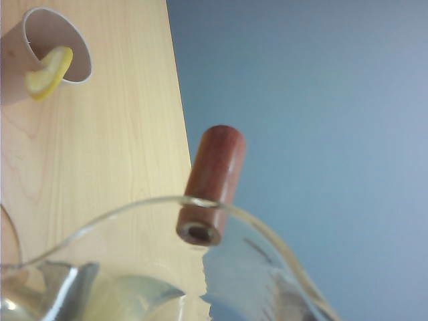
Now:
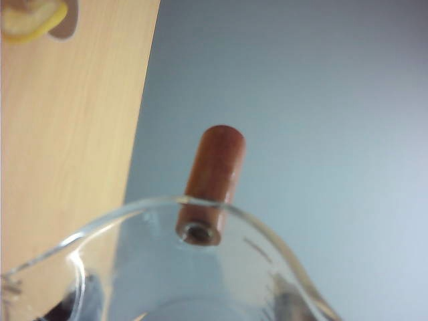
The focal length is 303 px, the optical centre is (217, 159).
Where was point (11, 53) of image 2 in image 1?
[53, 111]
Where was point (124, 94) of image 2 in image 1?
[164, 112]
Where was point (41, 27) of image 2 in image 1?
[56, 77]
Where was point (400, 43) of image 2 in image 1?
out of view
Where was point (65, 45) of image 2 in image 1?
[97, 88]
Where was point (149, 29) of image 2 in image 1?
[167, 44]
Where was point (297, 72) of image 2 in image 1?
[326, 21]
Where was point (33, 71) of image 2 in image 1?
[77, 120]
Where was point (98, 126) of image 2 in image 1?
[151, 148]
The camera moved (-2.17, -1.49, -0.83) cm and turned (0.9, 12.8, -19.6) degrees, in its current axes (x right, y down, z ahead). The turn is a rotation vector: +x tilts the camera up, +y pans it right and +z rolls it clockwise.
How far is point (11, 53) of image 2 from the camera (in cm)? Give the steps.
In image 1: (53, 111)
Lens distortion: small
Without the rotation = (53, 111) rotated by (-0.9, -12.8, 19.6) degrees = (-15, 36)
Parallax in x = -15 - 11 = -26 px
Pixels from centre = -15 - 217 = -232 px
Depth = (focal length · move right - pixels from centre · move ahead) / parallax = (303 · (-2.17) - (-232) · (-0.83)) / (-26) = (-657.51 - 192.56) / (-26) = -850.07 / (-26) = 32.7 cm
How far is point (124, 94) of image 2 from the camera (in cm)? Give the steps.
In image 1: (164, 112)
Lens distortion: small
Without the rotation = (164, 112) rotated by (-0.9, -12.8, 19.6) degrees = (112, 86)
Parallax in x = 112 - 124 = -12 px
Pixels from centre = 112 - 217 = -105 px
Depth = (focal length · move right - pixels from centre · move ahead) / parallax = (303 · (-2.17) - (-105) · (-0.83)) / (-12) = (-657.51 - 87.15) / (-12) = -744.66 / (-12) = 62.1 cm
